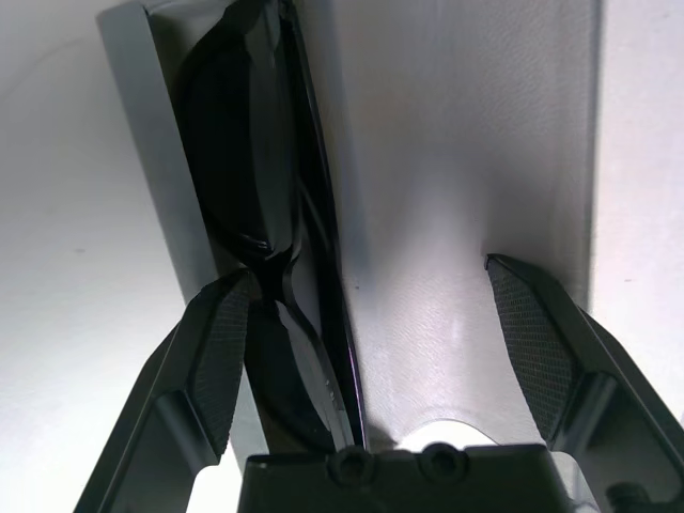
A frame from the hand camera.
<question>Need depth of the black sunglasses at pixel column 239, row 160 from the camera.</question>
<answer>11.6 centimeters</answer>
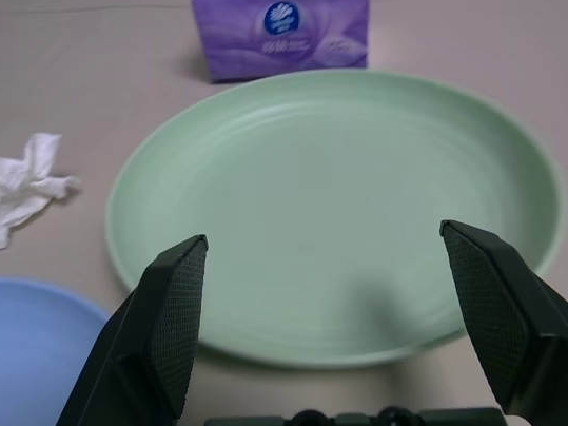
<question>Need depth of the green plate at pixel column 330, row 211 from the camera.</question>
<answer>21.1 centimeters</answer>
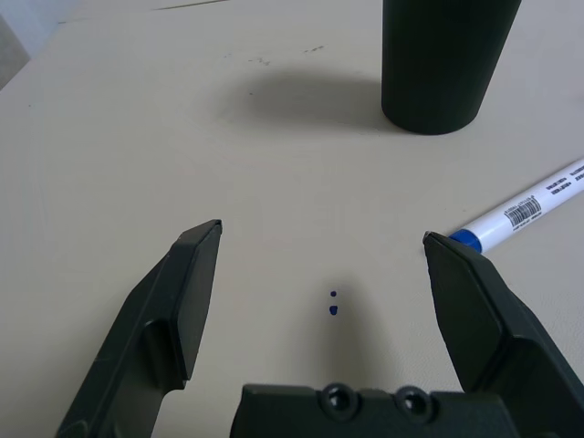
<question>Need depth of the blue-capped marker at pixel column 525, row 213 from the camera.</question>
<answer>16.8 centimeters</answer>
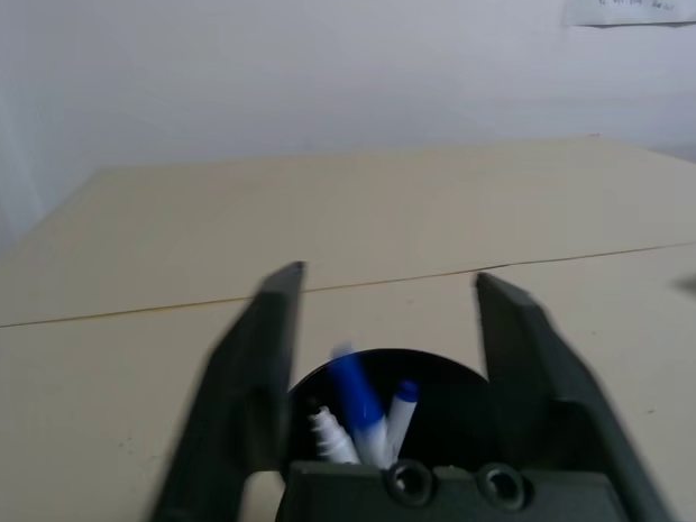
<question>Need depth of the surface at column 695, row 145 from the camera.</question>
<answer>137.3 centimeters</answer>
